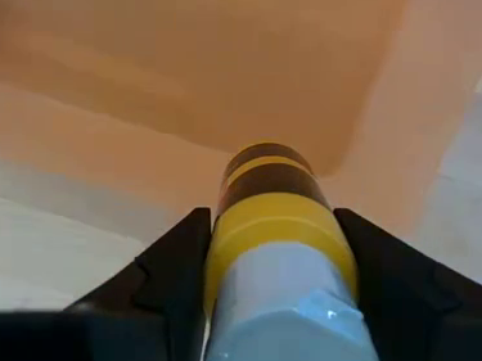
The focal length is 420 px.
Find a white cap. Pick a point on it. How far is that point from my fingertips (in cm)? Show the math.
Where the fingertips would meet: pixel (276, 227), depth: about 10.9 cm
White cap: pixel (291, 343), depth: about 6.1 cm
Forward = object depth - fingertip depth = 6.1 - 10.9 = -4.8 cm
Right of the fingertips: about -0.2 cm
Down from the fingertips: about 0.9 cm
Total distance = sqrt(forward^2 + right^2 + down^2) = sqrt((-4.8)^2 + (-0.2)^2 + 0.9^2) = 4.9 cm
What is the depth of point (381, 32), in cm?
21.1
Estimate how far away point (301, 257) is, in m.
0.074
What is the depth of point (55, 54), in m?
0.208
